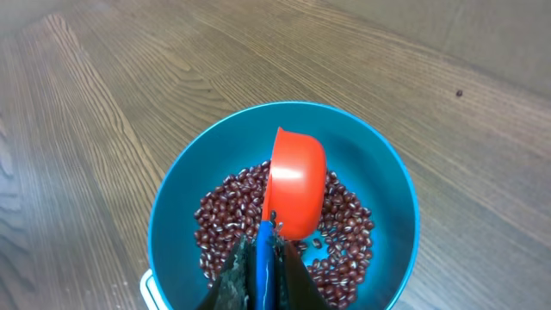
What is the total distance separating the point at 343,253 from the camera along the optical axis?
0.682 feet

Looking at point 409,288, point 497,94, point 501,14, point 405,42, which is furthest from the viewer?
point 405,42

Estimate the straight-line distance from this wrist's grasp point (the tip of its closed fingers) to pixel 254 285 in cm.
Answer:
2.3

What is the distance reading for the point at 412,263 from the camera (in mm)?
141

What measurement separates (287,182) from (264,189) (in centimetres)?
10.6

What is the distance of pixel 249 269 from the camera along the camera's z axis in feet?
0.241

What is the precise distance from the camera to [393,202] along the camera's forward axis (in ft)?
0.608

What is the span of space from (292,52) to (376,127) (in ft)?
0.600

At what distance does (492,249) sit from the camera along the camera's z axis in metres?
0.230

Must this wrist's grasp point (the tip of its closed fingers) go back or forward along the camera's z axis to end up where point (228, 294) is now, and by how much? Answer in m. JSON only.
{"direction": "back", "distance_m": 0.035}

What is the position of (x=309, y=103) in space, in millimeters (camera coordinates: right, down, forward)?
(28, -38, 214)

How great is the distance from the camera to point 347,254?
20.5 cm

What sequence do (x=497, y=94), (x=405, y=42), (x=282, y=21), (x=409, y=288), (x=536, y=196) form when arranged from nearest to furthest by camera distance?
(x=409, y=288), (x=536, y=196), (x=497, y=94), (x=405, y=42), (x=282, y=21)

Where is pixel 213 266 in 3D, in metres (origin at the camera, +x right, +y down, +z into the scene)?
(-0.045, 0.084, 0.208)

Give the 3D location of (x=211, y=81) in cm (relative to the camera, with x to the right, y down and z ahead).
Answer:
(-9.2, -10.7, 41.5)

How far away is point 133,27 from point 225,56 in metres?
0.246

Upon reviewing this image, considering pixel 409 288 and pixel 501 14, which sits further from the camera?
pixel 501 14

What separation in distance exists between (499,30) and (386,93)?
5.03 inches

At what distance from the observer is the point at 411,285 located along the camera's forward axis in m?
0.226

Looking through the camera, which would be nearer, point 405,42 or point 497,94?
point 497,94

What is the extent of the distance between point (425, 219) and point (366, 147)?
0.355 ft

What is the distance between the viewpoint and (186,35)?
499 millimetres

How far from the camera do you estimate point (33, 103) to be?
465 mm

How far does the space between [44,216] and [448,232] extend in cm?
43.6

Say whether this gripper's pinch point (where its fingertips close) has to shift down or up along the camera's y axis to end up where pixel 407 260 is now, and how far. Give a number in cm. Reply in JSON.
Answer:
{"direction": "down", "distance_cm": 2.1}

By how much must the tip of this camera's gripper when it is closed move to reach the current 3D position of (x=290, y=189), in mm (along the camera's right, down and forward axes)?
(9, -17, 42)

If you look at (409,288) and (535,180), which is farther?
(535,180)
